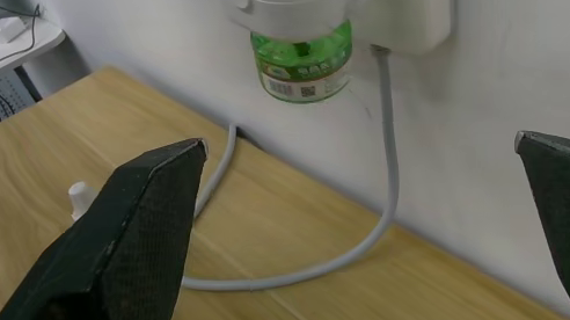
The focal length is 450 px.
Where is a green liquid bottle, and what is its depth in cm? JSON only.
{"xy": [299, 73], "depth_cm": 17.5}
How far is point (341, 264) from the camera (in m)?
0.355
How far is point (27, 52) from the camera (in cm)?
83.0
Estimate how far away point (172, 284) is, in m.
0.081
